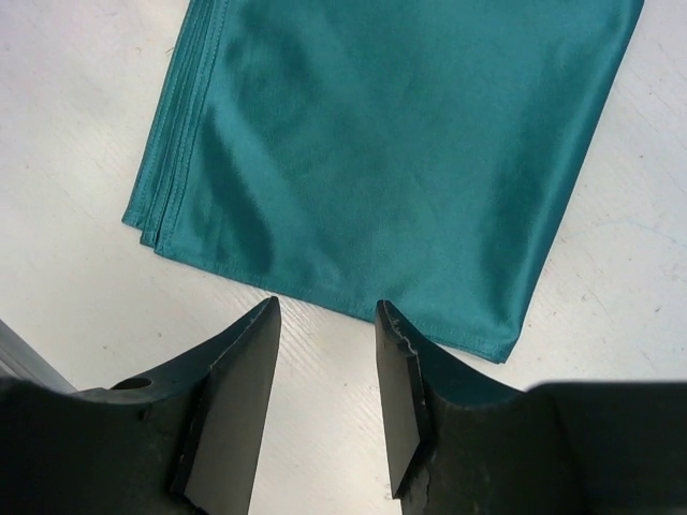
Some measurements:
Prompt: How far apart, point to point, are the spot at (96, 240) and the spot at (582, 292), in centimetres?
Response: approximately 31.1 centimetres

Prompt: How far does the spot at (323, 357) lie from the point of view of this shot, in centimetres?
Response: approximately 27.3 centimetres

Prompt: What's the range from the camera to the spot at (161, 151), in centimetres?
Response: approximately 25.7 centimetres

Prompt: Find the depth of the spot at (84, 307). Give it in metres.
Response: approximately 0.272 metres

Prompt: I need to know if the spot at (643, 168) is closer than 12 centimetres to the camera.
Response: no

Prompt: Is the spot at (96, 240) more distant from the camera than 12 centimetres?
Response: yes

